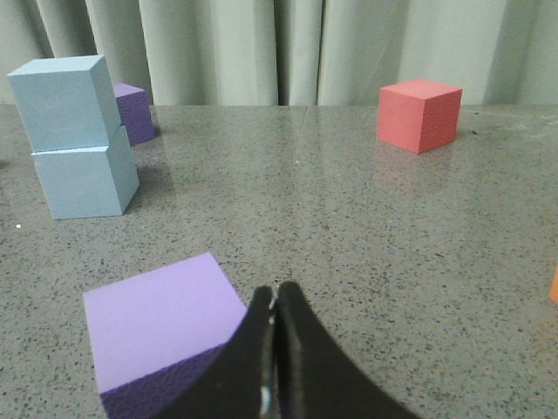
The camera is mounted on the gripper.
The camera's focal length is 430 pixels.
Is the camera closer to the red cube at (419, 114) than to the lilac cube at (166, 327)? no
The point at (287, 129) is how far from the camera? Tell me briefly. Depth: 0.544 m.
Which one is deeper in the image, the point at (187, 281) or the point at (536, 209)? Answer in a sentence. The more distant is the point at (536, 209).
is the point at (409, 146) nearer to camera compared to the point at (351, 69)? yes
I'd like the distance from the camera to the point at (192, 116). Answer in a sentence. That's 0.607 m.
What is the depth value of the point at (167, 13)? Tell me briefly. Looks like 0.610 m.
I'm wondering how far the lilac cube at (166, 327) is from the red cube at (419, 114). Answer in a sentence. My estimate is 0.358 m.
